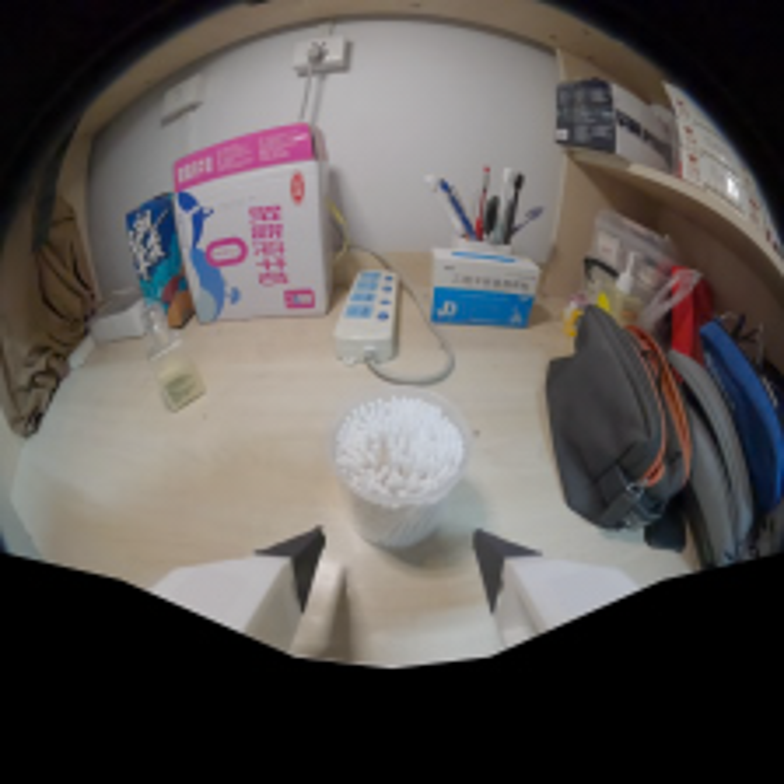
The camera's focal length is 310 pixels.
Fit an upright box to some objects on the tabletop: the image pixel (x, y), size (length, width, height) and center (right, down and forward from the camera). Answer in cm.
1. cotton swab container: [397, 456]; [7.6, 7.6, 7.7]; [0.5, 5.6, 19.3] cm

